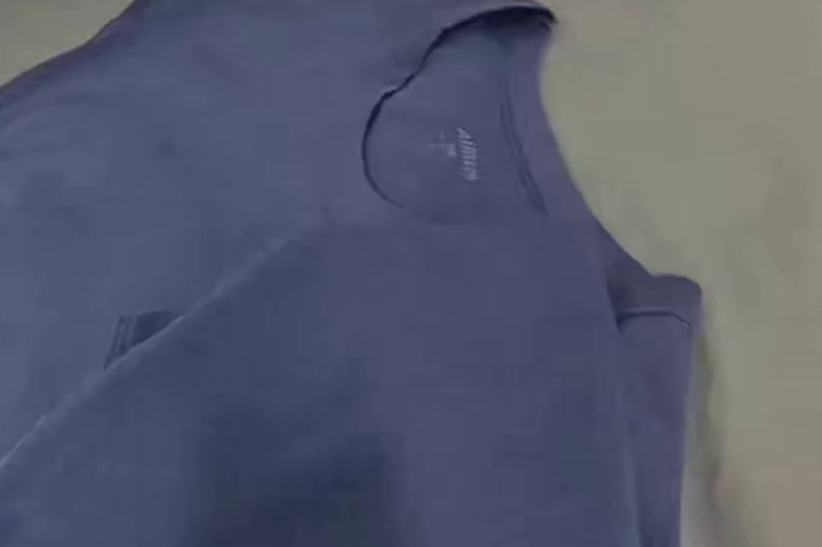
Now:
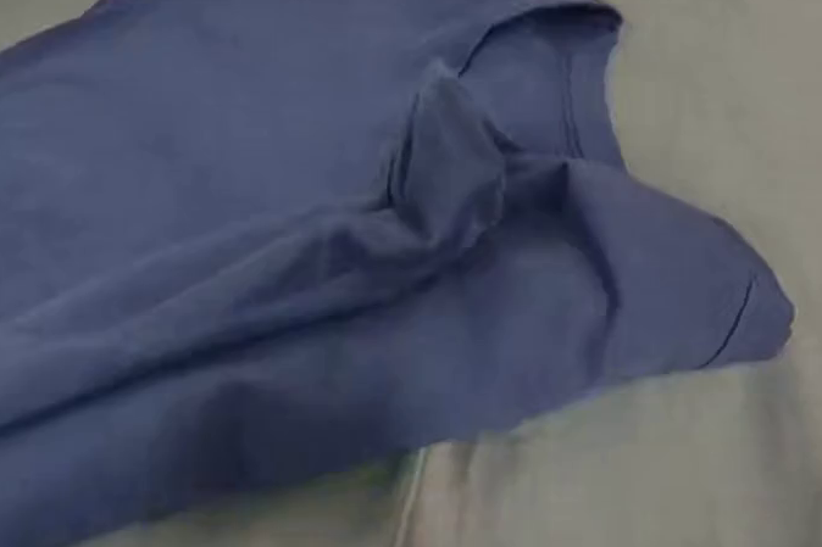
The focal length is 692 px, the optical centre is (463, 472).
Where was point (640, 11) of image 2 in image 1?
[574, 12]
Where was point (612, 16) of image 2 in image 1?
[547, 16]
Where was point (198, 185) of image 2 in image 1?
[196, 180]
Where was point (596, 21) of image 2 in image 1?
[534, 21]
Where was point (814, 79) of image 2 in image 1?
[726, 59]
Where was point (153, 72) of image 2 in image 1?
[153, 90]
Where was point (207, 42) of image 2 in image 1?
[200, 62]
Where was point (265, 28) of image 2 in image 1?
[250, 48]
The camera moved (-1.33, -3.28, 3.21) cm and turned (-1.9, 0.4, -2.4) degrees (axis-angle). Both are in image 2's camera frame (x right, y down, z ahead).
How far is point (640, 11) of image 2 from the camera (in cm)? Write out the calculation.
Match in image 1: (574, 12)
Lens distortion: too large to triangulate
Depth ≈ 24.0 cm
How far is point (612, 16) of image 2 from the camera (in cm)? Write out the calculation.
Match in image 1: (547, 16)
Lens distortion: too large to triangulate
Depth ≈ 23.9 cm
